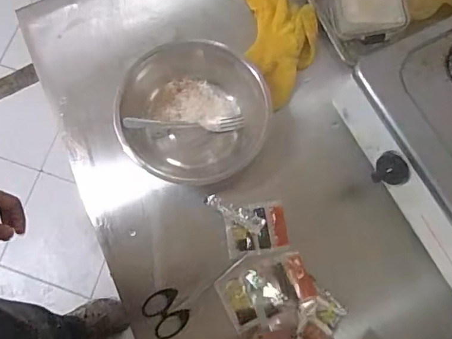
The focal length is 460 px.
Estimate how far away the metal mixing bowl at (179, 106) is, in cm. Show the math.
Edges: (114, 115), (272, 115)
Real size: about 22.8 cm
Apparent size = 272 - 114 = 158 px
Distance = focal length * real size / apparent size = 460 * 22.8 / 158 = 66.4 cm
